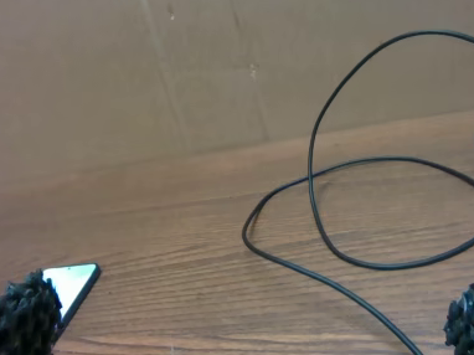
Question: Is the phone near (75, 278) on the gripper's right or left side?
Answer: left

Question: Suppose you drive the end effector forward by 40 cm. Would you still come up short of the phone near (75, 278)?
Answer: no

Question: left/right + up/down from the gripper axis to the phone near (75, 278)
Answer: 21.0 cm to the left, then 23.3 cm down

